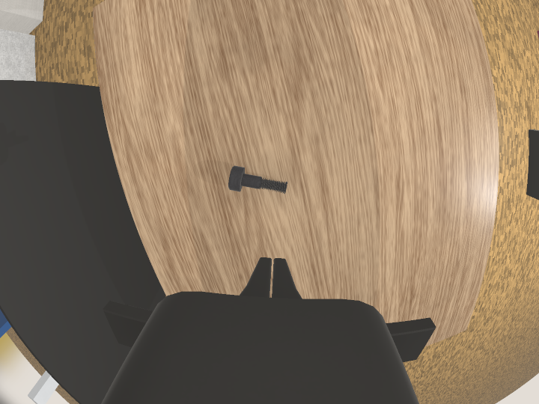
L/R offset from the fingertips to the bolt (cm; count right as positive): -3
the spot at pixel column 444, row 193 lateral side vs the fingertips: right
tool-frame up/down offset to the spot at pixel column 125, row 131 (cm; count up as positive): 7
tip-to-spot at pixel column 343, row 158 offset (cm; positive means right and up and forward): (8, 2, 20)
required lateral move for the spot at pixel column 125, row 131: left
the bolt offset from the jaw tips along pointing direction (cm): 18
